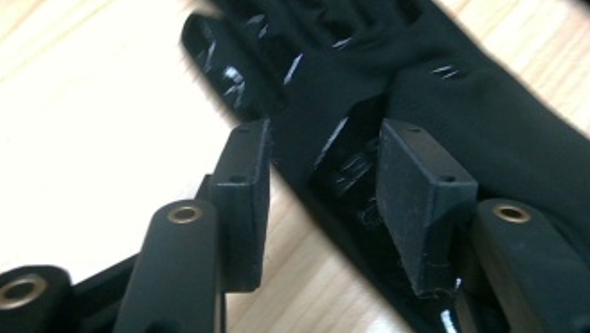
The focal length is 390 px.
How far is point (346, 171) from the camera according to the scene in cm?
12.7

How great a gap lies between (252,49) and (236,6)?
0.024 meters

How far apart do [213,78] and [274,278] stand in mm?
76

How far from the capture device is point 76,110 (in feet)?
0.467

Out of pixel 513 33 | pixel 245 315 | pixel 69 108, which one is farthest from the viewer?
pixel 513 33

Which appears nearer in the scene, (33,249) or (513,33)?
(33,249)

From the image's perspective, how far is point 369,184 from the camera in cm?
12.5

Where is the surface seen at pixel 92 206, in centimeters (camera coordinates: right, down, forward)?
(-6.7, 1.3, 13.0)

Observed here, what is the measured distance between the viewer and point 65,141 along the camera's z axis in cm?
13.8

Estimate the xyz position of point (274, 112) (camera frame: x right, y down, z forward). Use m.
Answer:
(-0.007, -0.019, 0.139)

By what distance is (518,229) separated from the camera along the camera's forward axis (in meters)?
0.068

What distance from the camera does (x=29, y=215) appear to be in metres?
0.128

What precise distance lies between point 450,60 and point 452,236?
0.101m

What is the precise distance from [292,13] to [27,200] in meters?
0.119

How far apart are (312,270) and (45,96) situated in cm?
11.6

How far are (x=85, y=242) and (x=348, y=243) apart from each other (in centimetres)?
8.5

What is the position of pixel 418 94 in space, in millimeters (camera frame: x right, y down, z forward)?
(47, -27, 147)

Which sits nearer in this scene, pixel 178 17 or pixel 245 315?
pixel 245 315

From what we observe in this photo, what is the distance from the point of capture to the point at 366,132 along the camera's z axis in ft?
0.445

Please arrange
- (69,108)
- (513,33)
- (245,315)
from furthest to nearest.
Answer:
(513,33) > (69,108) > (245,315)

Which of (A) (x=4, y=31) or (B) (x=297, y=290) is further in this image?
(A) (x=4, y=31)

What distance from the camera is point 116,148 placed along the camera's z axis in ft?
0.452

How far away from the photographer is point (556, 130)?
0.478ft
